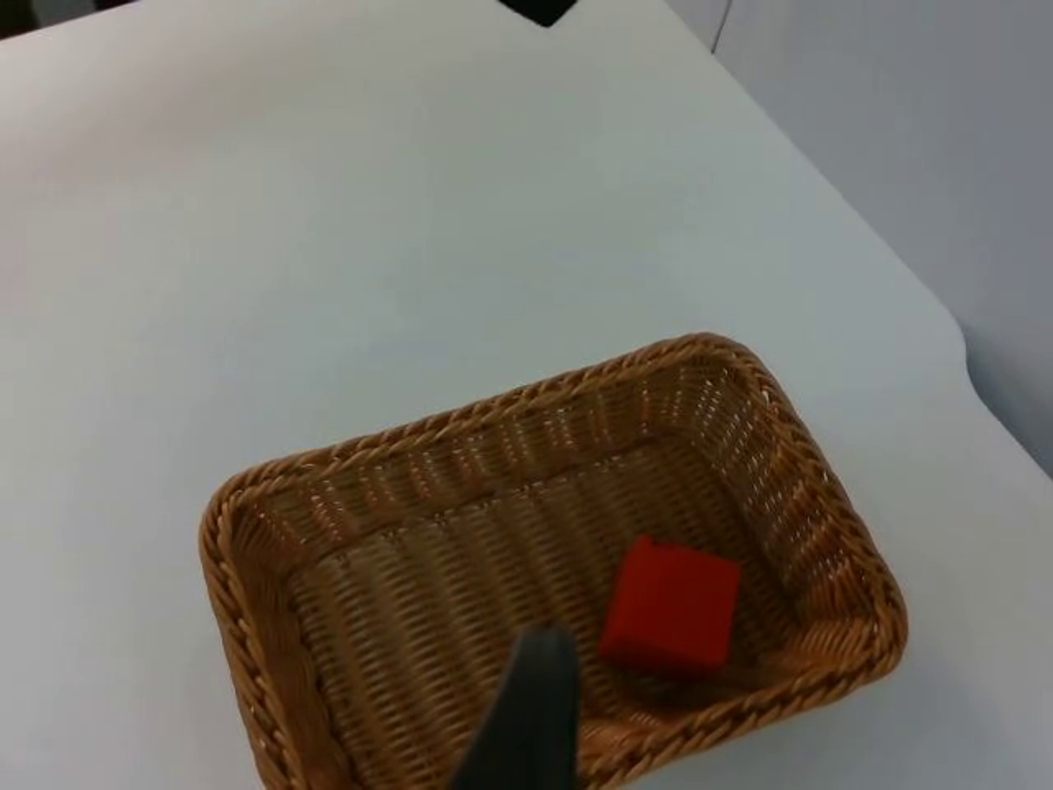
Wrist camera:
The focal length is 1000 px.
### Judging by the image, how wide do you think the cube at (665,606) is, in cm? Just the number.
5.5

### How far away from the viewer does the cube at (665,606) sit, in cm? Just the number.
45.1

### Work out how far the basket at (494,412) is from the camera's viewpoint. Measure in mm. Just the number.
488

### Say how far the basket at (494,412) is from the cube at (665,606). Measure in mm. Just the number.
123

